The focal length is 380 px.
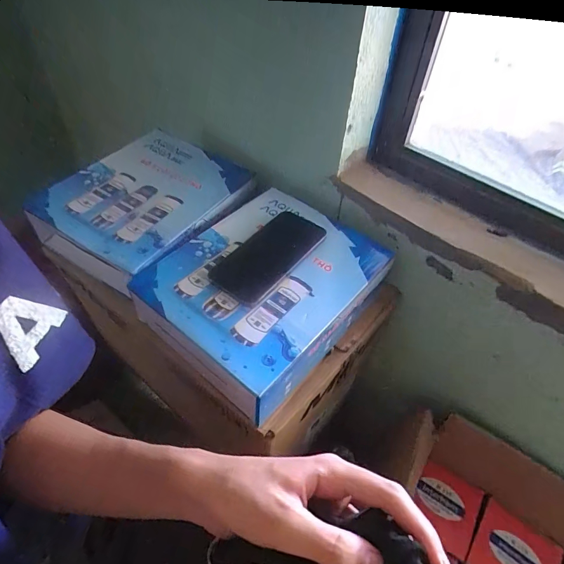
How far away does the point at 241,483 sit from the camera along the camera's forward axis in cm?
22.6

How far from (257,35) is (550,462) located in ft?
2.40

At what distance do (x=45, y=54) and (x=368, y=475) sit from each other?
25.95 inches

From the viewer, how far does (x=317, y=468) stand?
234mm

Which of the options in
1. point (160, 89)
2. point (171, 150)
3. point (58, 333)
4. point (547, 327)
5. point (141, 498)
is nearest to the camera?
point (141, 498)

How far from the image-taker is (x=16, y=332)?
0.985ft

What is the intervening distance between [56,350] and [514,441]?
631mm

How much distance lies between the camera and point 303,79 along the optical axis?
47.8 cm

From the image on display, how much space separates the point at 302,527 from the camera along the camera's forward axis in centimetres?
20.2

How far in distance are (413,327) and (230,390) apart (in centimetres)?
29.9

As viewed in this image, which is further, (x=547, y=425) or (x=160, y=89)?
(x=160, y=89)

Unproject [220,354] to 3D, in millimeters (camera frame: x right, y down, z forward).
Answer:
(-64, 75, 394)

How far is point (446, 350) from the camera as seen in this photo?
551mm

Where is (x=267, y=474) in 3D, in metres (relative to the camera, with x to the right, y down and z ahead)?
(-0.009, 0.118, 0.230)

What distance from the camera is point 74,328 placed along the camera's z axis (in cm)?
35.9

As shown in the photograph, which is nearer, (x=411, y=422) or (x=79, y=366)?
(x=79, y=366)

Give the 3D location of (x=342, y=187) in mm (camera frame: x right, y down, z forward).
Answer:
(88, -138, 548)

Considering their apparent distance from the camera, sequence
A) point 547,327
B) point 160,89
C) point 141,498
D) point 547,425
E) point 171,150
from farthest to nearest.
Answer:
point 160,89, point 171,150, point 547,425, point 547,327, point 141,498

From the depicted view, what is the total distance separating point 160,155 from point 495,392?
0.64 meters

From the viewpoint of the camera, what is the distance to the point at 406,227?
0.50m

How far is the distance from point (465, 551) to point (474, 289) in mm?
438

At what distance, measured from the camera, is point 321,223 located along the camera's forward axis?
1.695 ft

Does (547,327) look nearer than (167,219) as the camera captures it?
Yes
